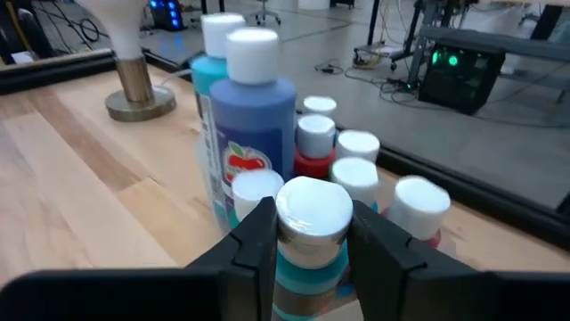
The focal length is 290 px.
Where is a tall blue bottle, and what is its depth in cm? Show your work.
Location: (252, 96)
Edges: (217, 130), (294, 120)
Size in the image = sqrt((294 - 217)^2 + (130 - 120)^2) = 78 px
Physical size ≈ 4.4 cm
Depth = focal length * physical size / size in the image = 290 * 4.4 / 78 = 16.4 cm
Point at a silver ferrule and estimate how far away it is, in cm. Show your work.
Location: (131, 67)
Edges: (130, 59), (139, 102)
Size in the image = sqrt((139 - 130)^2 + (102 - 59)^2) = 44 px
Physical size ≈ 6.0 cm
Depth = focal length * physical size / size in the image = 290 * 6.0 / 44 = 39.5 cm
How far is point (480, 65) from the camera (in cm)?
234.3
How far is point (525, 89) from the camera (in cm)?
298.3
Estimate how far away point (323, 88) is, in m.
2.960
